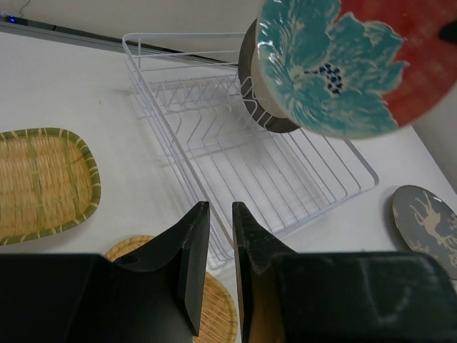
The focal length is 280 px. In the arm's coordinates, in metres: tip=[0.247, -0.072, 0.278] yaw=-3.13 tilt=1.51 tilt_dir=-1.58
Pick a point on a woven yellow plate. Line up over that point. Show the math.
Woven yellow plate: at (50, 179)
Going straight down, the gripper lands at: (159, 303)
Offset right in the picture ≈ -0.174 m
Offset up in the picture ≈ 0.148 m
Picture right, in the arm's axes = (cos(yaw), sin(yaw)) = (cos(-3.13), sin(-3.13)) = (-1.000, -0.012)
Picture up, in the arm's axes = (-sin(yaw), cos(yaw)) = (0.012, -1.000)
Move = offset right * picture right + offset up * picture up = -0.174 * (-1.000, -0.012) + 0.148 * (0.012, -1.000) = (0.176, -0.146) m
Target = tip + move = (0.247, -0.072) + (0.176, -0.146) = (0.423, -0.218) m
Distance to move = sqrt(0.176^2 + (-0.146)^2) = 0.229 m
Lined up to begin with (within 0.02 m)? 0.229 >= 0.02, so no
